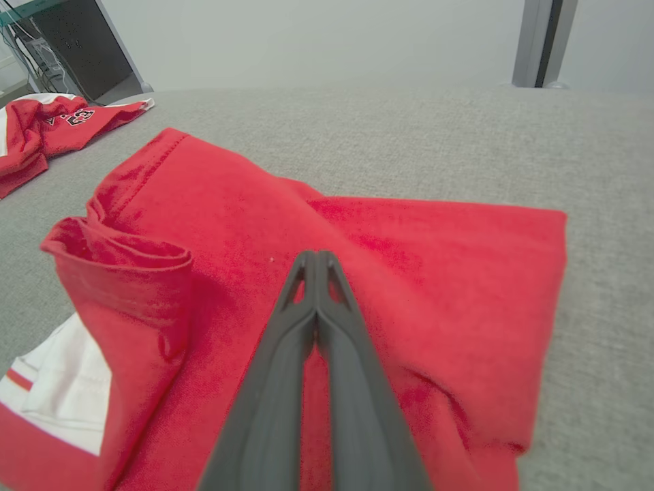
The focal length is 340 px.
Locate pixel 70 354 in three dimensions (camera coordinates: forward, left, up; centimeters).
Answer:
(13.8, 11.0, -4.7)

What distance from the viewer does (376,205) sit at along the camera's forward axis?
14.6 centimetres

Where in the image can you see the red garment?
(444, 259)

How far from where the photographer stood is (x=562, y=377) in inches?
4.46

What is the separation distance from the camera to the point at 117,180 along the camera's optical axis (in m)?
0.168

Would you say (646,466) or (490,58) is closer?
(646,466)

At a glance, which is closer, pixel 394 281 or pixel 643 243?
pixel 394 281

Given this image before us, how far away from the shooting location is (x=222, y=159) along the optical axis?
0.536 feet

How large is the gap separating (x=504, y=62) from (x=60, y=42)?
1956 mm

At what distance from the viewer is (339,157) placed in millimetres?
231

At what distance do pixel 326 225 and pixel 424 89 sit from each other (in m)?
0.244

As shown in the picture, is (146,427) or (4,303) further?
(4,303)

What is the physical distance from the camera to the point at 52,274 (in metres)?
0.208

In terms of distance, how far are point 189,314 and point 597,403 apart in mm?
145

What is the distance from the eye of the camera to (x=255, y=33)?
2.195ft

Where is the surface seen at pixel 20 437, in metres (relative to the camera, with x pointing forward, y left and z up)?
(0.121, 0.119, -0.075)

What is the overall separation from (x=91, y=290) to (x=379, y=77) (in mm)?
615

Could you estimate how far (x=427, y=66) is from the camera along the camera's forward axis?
1.827 ft
